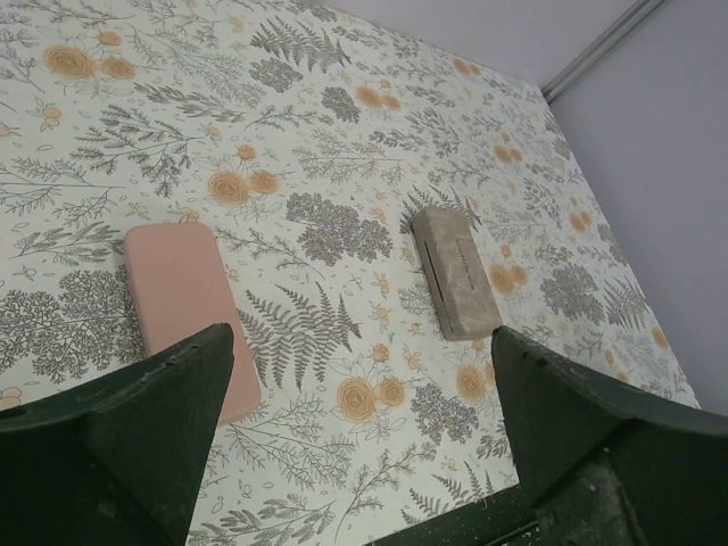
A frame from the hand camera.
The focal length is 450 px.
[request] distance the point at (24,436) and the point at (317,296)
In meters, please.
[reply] 0.375
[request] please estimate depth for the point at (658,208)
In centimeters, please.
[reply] 80.1
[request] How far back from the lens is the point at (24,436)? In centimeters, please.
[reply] 5.9
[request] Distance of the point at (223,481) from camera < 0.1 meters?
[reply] No.
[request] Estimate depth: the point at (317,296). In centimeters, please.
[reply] 43.4
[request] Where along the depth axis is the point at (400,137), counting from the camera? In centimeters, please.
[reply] 62.2
